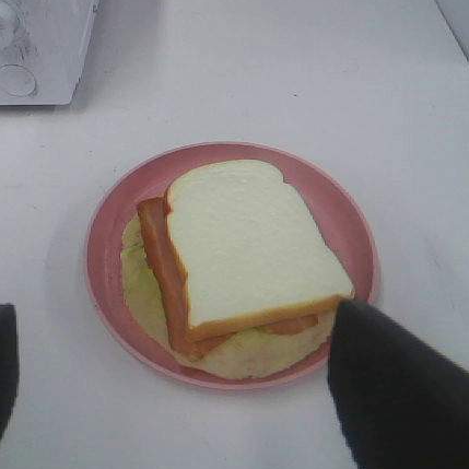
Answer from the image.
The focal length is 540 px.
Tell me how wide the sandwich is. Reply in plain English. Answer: 5.4 inches or so.
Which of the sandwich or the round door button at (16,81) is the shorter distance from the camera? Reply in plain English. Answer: Pretty sure it's the sandwich.
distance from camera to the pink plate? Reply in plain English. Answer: 16.5 inches or so.
